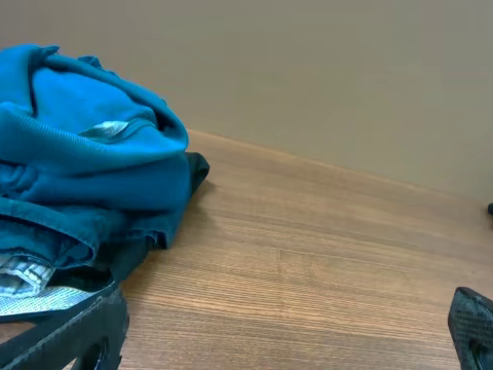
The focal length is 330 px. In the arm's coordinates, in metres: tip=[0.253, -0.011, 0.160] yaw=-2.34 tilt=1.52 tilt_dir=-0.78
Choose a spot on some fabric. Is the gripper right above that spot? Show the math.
Fabric: pixel (6, 276)
Going straight down, the gripper lands: below the picture
Gap right in the picture ≈ -0.152 m
Gap up in the picture ≈ 0.092 m
Picture right, in the arm's axes = (cos(yaw), sin(yaw)) = (cos(-2.34), sin(-2.34)) = (-0.696, -0.718)
Picture up, in the arm's axes = (-sin(yaw), cos(yaw)) = (0.718, -0.696)
Move = gap right · picture right + gap up · picture up = -0.152 · (-0.696, -0.718) + 0.092 · (0.718, -0.696) = (0.172, 0.045) m
New position = tip + move = (0.253, -0.011) + (0.172, 0.045) = (0.425, 0.034) m
Length of the move = √(0.172² + 0.045²) = 0.178 m
Lined up (within 0.02 m)? 0.178 ≥ 0.02, so no
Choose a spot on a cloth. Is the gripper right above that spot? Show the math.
Cloth: pixel (79, 137)
Going straight down, the gripper lands: below the picture
Gap right in the picture ≈ -0.138 m
Gap up in the picture ≈ 0.149 m
Picture right, in the arm's axes = (cos(yaw), sin(yaw)) = (cos(-2.34), sin(-2.34)) = (-0.696, -0.718)
Picture up, in the arm's axes = (-sin(yaw), cos(yaw)) = (0.718, -0.696)
Move = gap right · picture right + gap up · picture up = -0.138 · (-0.696, -0.718) + 0.149 · (0.718, -0.696) = (0.203, -0.005) m
New position = tip + move = (0.253, -0.011) + (0.203, -0.005) = (0.456, -0.016) m
Length of the move = √(0.203² + (-0.005)²) = 0.203 m
Lined up (within 0.02 m)? 0.203 ≥ 0.02, so no
